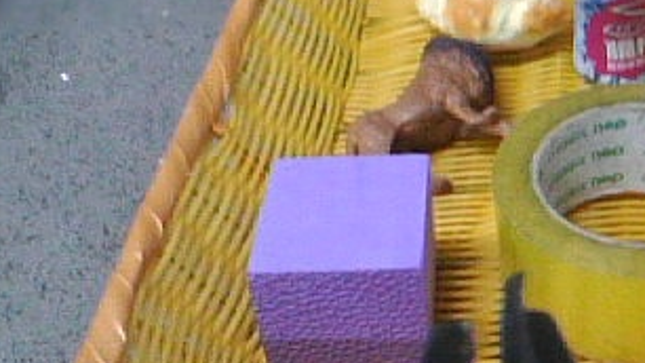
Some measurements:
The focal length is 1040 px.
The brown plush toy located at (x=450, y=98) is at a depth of 47 cm.
